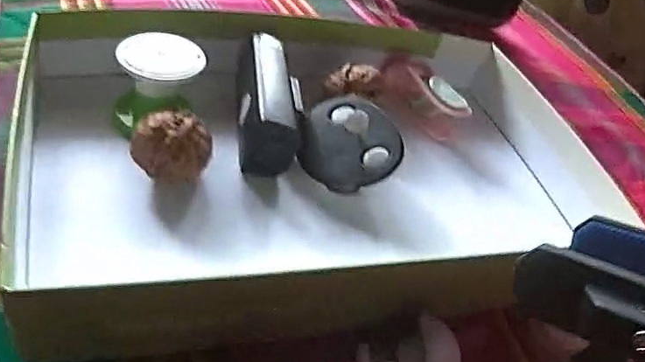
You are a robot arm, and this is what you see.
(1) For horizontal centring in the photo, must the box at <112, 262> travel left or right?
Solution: right
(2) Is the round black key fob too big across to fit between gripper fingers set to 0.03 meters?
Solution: yep
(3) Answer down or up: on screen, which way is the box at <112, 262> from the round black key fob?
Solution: down
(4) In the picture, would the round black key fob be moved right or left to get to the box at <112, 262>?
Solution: left
